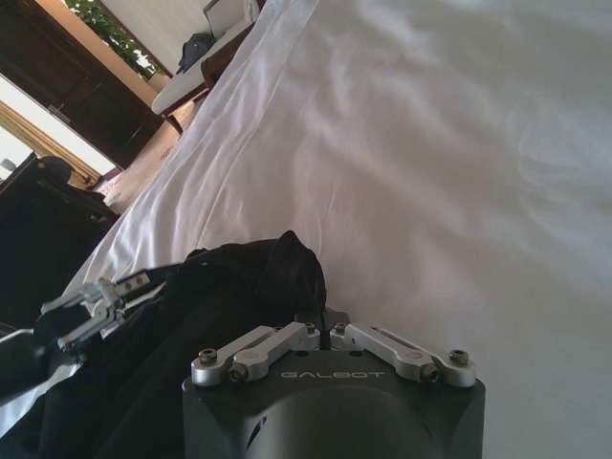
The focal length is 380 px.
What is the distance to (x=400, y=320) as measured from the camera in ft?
0.68

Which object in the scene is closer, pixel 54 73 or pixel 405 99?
pixel 405 99

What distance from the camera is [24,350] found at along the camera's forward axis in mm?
295

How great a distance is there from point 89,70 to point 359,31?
481.6 cm

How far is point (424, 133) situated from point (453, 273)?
0.422ft

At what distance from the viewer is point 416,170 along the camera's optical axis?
0.888 feet

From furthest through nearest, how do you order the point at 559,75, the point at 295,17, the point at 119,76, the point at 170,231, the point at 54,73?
the point at 119,76, the point at 54,73, the point at 295,17, the point at 170,231, the point at 559,75

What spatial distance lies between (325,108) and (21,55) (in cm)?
476.4

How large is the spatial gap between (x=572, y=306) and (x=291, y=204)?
236 mm

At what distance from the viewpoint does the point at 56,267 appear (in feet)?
9.53

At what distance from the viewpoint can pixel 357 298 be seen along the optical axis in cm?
23.5

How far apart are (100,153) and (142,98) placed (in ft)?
3.05

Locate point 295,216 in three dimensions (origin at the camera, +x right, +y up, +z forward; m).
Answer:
(-0.006, 0.014, 0.334)

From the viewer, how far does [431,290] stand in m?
0.21

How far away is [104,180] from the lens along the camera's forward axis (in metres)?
4.73

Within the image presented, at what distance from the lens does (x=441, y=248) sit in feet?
0.72

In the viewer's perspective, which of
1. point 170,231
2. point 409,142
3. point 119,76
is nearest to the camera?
point 409,142

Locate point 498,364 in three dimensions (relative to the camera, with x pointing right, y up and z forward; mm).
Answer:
(87, -58, 164)

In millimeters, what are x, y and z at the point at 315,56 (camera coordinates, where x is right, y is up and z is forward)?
(20, 257, 547)

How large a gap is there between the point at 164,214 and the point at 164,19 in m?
3.82

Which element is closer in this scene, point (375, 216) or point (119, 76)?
point (375, 216)

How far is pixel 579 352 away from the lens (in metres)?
0.15

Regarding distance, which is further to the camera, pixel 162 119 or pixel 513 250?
pixel 162 119
